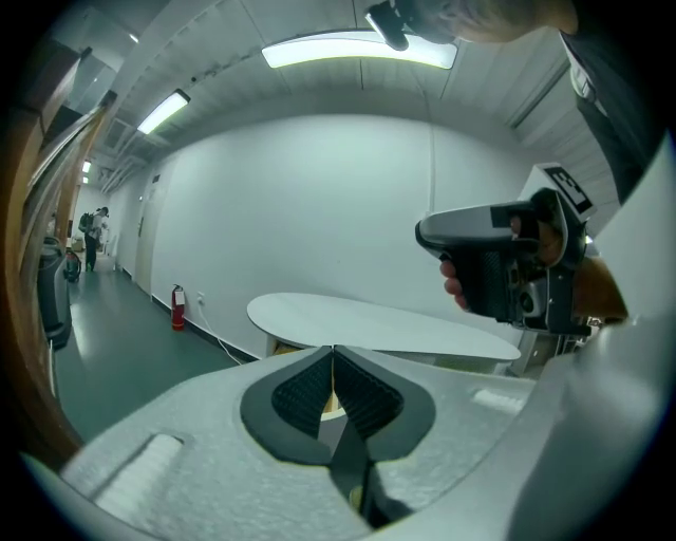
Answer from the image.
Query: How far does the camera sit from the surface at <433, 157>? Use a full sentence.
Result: The estimated depth of the surface at <433, 157> from the camera is 35.3 inches.
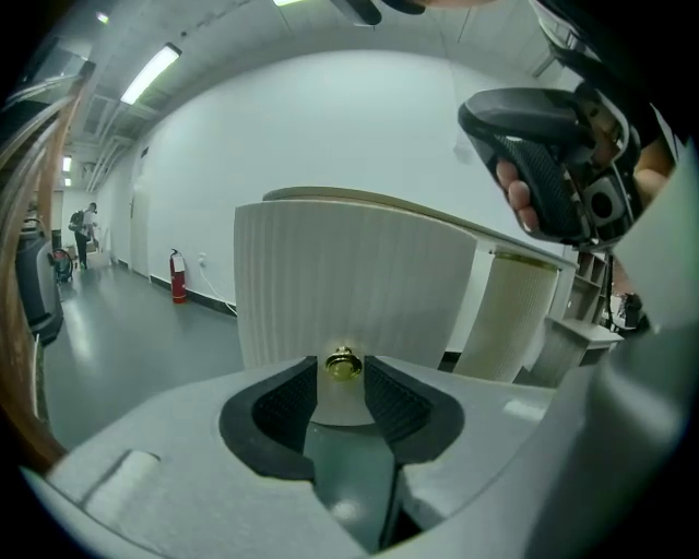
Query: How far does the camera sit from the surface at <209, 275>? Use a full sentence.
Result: The estimated depth of the surface at <209, 275> from the camera is 45.0 inches.
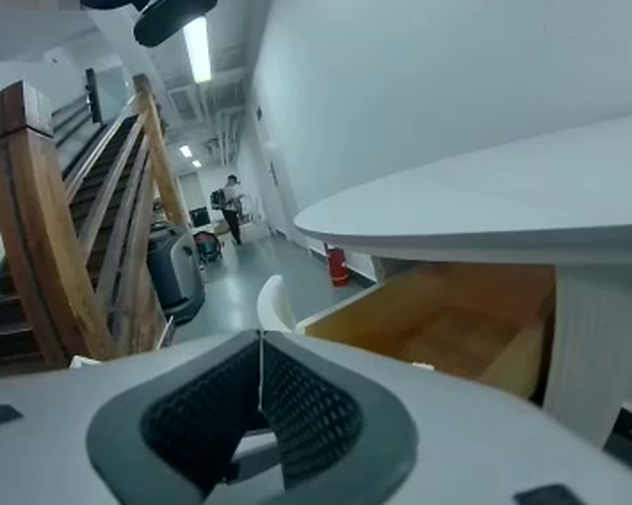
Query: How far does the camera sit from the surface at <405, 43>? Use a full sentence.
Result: The estimated depth of the surface at <405, 43> from the camera is 29.9 inches.
